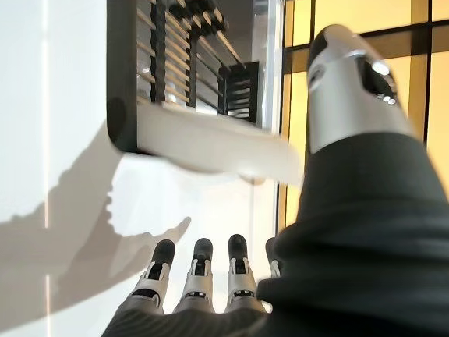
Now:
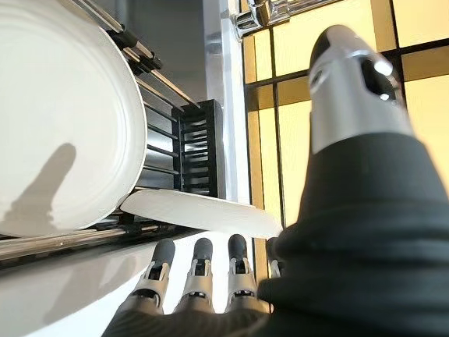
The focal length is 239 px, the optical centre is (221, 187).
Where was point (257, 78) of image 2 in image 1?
[294, 42]
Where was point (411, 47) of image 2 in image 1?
[442, 21]
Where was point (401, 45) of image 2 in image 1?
[433, 19]
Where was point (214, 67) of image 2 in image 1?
[260, 29]
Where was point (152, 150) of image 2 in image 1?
[202, 101]
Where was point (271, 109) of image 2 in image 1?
[304, 73]
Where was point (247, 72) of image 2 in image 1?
[286, 36]
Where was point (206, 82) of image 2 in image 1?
[252, 43]
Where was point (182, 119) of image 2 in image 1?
[228, 78]
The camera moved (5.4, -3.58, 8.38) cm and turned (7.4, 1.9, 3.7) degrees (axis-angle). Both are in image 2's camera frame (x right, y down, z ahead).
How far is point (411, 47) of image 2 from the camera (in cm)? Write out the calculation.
Match in image 1: (442, 21)
Lens distortion: small
Corrected for the turn = (442, 21) rotated by (-7.4, -1.9, -3.7) degrees = (403, 55)
Shift in x = 403 - 411 = -8 px, too small to triangulate
Estimated depth ≈ 41.8 cm
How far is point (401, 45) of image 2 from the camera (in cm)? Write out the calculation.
Match in image 1: (433, 19)
Lens distortion: small
Corrected for the turn = (433, 19) rotated by (-7.4, -1.9, -3.7) degrees = (395, 54)
Shift in y = 54 - 45 = 9 px, too small to triangulate
Estimated depth ≈ 42.3 cm
